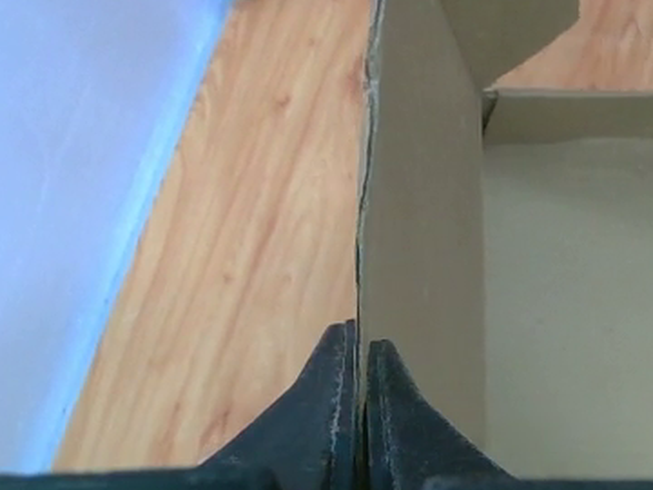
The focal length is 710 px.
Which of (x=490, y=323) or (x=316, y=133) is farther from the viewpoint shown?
(x=316, y=133)

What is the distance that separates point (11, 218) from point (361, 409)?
0.481 m

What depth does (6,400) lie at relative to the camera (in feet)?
1.817

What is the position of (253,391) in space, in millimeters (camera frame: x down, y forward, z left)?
(108, 524, 53)

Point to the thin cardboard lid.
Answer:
(419, 140)

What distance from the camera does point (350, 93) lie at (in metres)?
0.562

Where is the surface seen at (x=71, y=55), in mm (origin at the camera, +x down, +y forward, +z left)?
(-140, 535, 188)

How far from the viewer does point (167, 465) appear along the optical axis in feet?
1.779

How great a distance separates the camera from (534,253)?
15.64 inches

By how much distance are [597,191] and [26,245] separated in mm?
404

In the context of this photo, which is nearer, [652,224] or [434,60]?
[434,60]

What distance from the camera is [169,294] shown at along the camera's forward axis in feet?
1.898

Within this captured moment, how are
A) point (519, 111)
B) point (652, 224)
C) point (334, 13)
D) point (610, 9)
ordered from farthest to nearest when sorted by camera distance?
point (334, 13) > point (610, 9) > point (652, 224) > point (519, 111)

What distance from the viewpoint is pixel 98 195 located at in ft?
1.926

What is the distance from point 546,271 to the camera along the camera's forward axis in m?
0.394

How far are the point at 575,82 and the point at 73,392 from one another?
461 mm

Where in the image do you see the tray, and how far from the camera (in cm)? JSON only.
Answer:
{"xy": [628, 285], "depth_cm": 38.7}

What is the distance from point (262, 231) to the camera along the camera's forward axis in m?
0.559

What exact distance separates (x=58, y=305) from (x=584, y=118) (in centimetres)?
42.3
